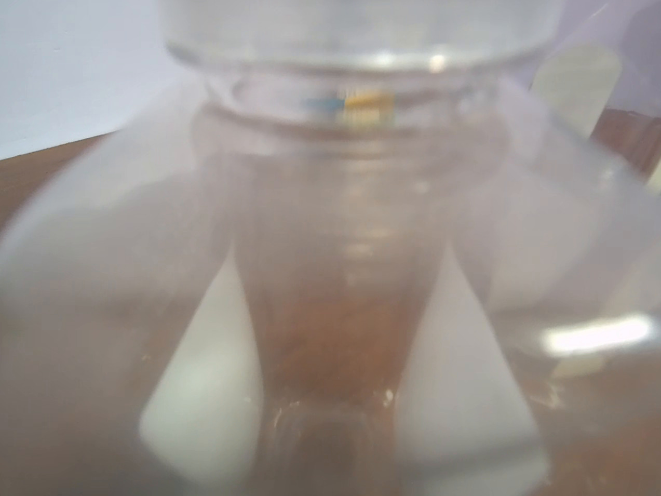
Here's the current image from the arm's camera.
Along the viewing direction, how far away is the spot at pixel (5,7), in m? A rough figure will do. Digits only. 0.34
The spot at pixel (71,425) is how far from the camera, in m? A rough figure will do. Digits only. 0.14
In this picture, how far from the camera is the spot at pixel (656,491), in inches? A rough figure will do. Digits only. 6
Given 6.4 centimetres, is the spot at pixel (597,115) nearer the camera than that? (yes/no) no
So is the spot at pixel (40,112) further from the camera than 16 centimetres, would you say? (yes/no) yes
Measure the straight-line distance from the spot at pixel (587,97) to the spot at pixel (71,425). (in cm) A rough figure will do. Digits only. 23
